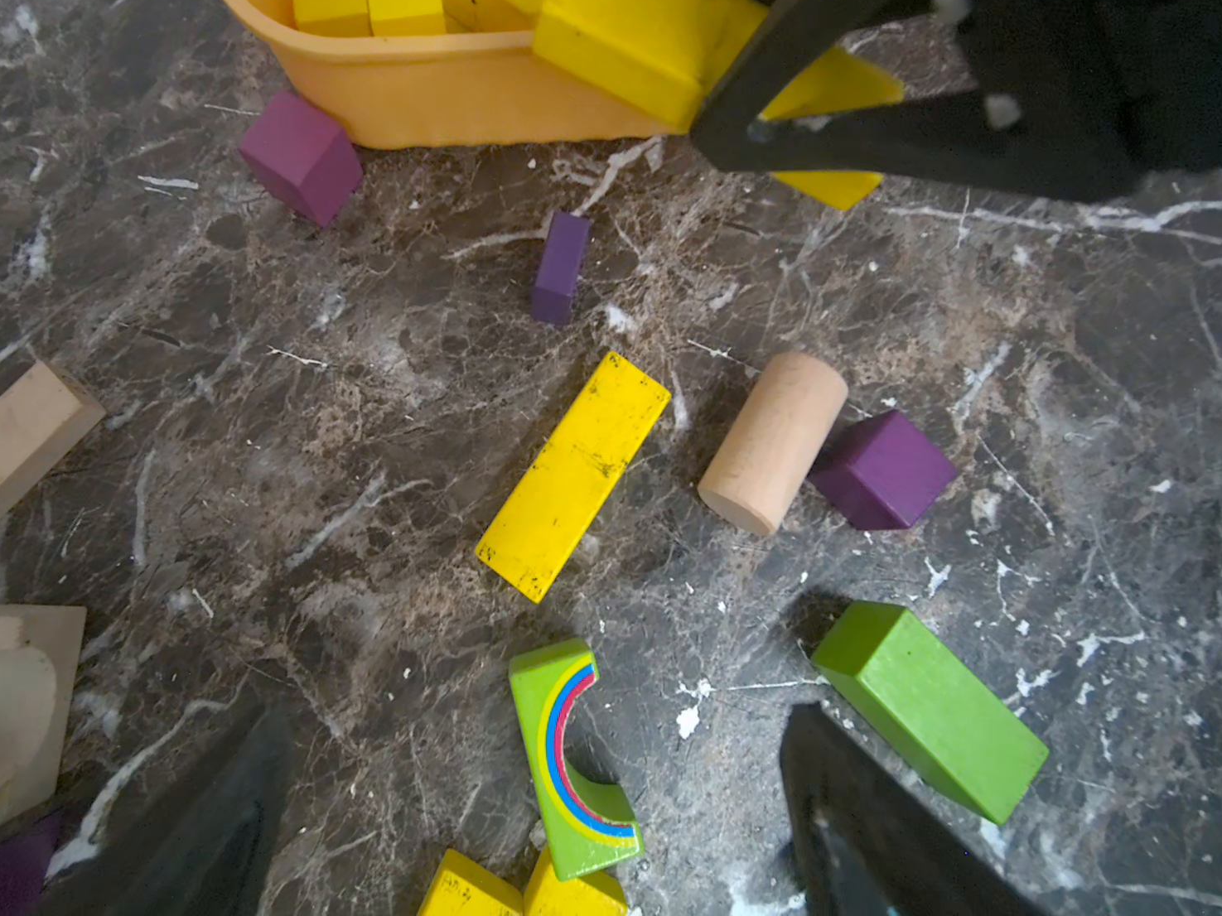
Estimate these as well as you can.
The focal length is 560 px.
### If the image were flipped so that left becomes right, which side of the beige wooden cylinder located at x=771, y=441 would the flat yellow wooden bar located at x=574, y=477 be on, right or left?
right

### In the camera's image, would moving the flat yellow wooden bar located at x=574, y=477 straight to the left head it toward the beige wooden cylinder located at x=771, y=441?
no

